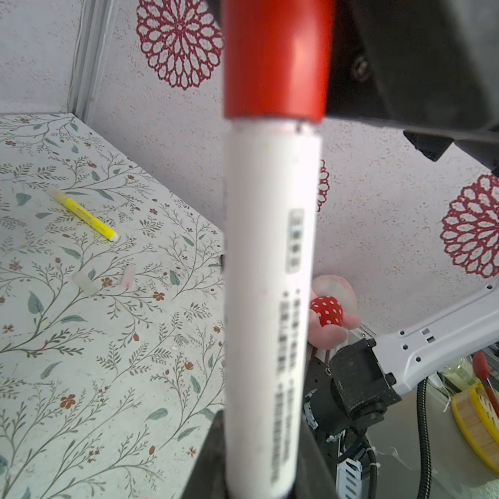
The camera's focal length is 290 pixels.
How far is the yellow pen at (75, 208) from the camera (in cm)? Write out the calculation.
True size ≈ 13.9 cm
Opposite edges: (49, 188), (117, 239)
Apparent size = √((117 − 49)² + (239 − 188)²) = 85 px
Depth = focal length × true size / apparent size = 290 × 13.9 / 85 = 47.4 cm
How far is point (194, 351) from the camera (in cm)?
42.6
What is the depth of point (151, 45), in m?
0.626
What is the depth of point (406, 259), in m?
0.635
